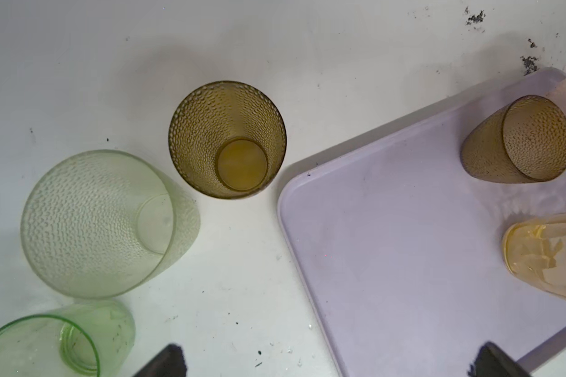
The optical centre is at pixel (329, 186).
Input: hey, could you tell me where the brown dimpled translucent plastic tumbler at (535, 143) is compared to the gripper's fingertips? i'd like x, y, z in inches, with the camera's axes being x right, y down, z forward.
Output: (8.2, -3.5, 8.5)
